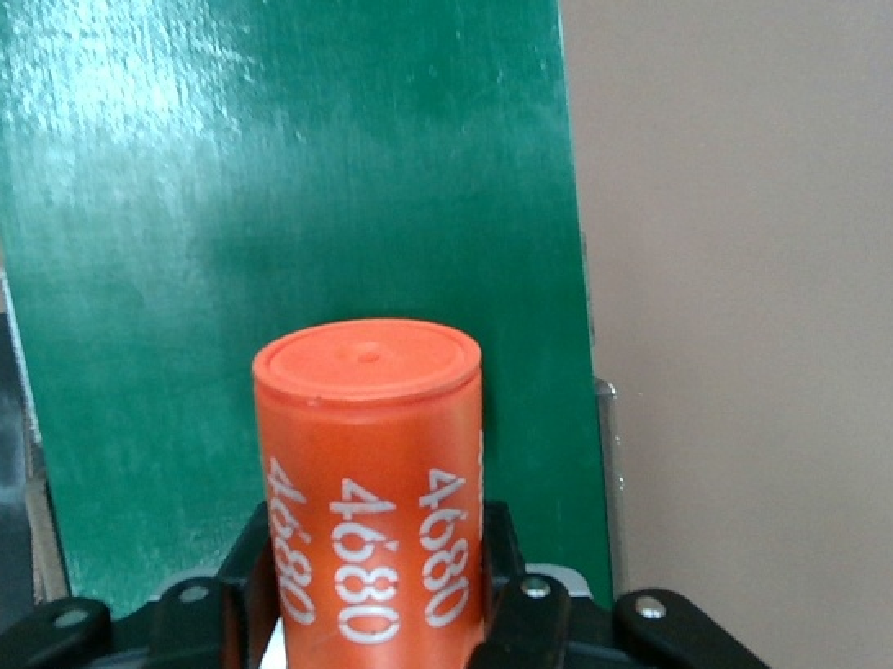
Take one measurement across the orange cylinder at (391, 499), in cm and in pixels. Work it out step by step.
Physical span ≈ 4.2 cm
Opposite edges: (266, 504), (482, 497)
Apparent span = √((482 − 266)² + (504 − 497)²) = 216 px
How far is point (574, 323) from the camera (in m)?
0.177
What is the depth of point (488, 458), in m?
0.179
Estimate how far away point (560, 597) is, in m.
0.112
